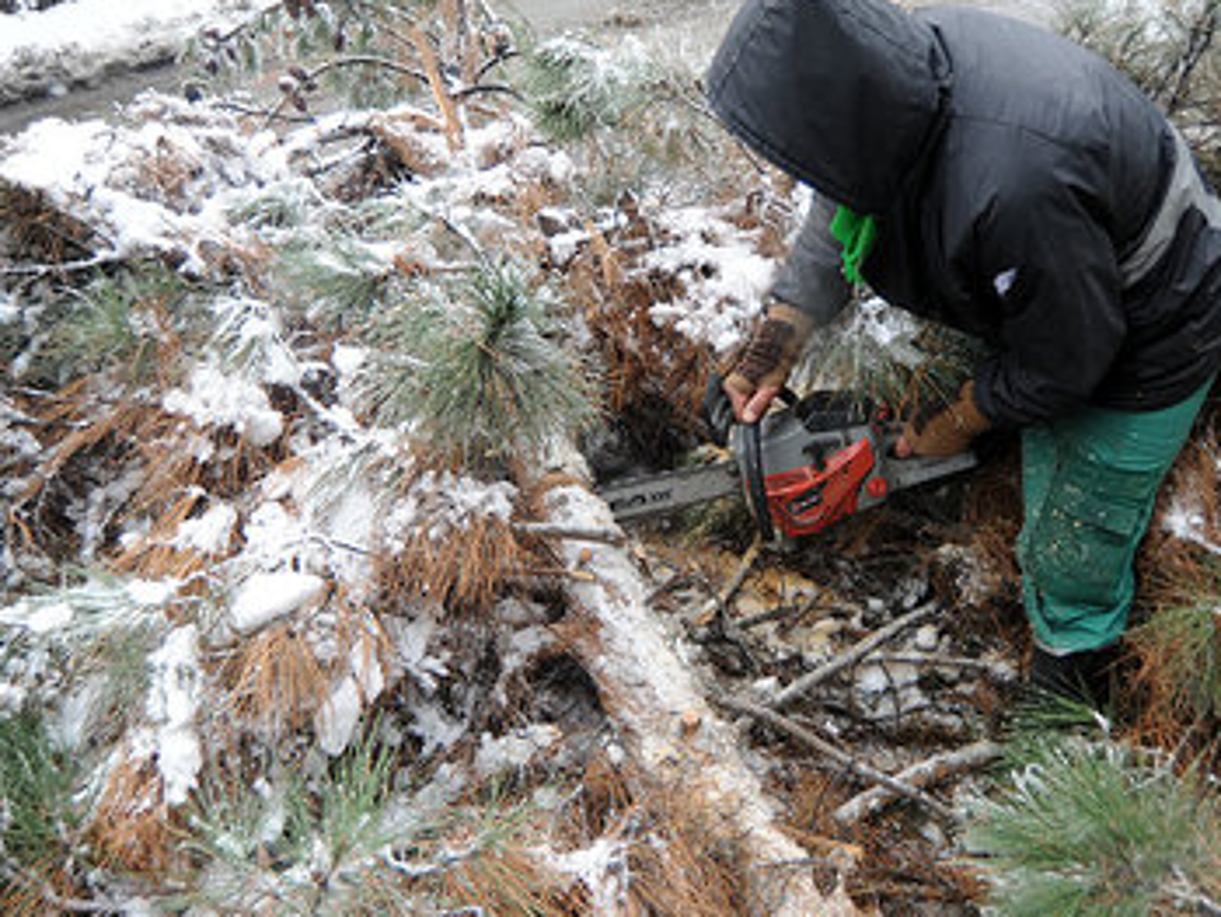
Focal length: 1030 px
### Let me know the depth of the dark hooded jacket at pixel (989, 193). Give it in m.
1.31 meters

### How far is it from the work glove at pixel (765, 360) over to the dark hooded jacket at pixel (989, 193) in m?
0.53 meters

### How far back from the lens is the cut log at pixel (706, 768) in m?
1.44 meters

### Give the range difference of pixel (727, 266) relative to pixel (197, 545). Give it in m.
0.46 meters

### distance from camera to the chainsaw at pixel (793, 468) in m?
1.84 meters

